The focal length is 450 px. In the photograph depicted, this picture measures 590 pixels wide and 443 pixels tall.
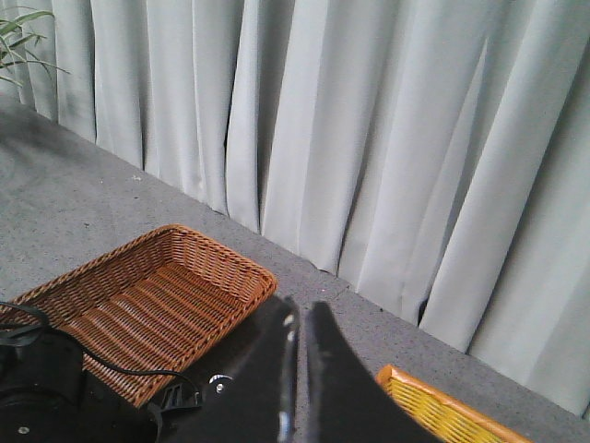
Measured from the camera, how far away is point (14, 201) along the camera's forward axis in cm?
88.2

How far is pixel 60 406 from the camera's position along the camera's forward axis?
0.274 meters

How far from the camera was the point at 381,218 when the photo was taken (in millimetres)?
656

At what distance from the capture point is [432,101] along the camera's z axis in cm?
55.2

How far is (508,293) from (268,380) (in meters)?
0.629

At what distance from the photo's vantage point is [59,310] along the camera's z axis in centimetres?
61.9

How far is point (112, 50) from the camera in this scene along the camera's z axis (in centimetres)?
93.1

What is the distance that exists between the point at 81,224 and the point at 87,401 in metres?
0.610

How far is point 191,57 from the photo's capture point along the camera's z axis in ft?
2.661

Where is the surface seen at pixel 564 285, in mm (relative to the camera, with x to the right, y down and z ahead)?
(323, 89, 554)

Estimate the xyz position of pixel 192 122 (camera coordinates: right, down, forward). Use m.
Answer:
(-0.206, -0.173, 0.876)

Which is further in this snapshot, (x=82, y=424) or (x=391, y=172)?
(x=391, y=172)

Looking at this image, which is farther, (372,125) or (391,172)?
(372,125)

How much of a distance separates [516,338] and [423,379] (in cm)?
14.2

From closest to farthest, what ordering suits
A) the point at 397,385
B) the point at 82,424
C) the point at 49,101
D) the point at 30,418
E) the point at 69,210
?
the point at 30,418
the point at 82,424
the point at 397,385
the point at 69,210
the point at 49,101

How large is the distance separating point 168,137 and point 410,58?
1.861 feet

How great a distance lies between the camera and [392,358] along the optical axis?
65.4 centimetres

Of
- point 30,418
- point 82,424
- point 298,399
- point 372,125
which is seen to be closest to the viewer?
point 298,399

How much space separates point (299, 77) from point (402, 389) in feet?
1.475

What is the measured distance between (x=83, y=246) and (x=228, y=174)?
0.281 m

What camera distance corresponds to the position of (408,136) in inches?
22.89

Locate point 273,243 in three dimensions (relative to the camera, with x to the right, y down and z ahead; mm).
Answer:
(-48, 60, 862)

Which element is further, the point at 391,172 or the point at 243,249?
the point at 243,249
